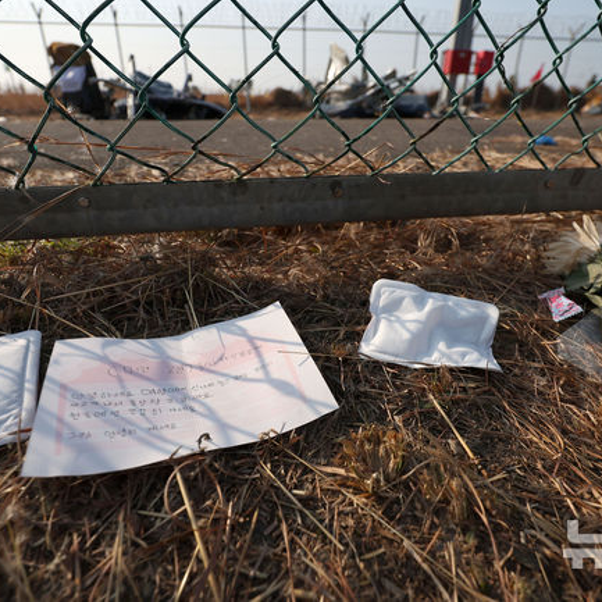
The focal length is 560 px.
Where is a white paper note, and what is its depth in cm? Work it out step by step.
Position in the image: (173, 395)
Edge pixels: (34, 426), (314, 364)
Size in pixels = √((314 − 34)² + (426 − 364)²) = 287 px
Real size ≈ 19.5 cm
Distance = focal length × real size ÷ size in pixels = 560 × 19.5 ÷ 287 = 38.0 cm
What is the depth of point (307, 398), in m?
0.379
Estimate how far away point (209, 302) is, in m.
0.473
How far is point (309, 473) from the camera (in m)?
0.335
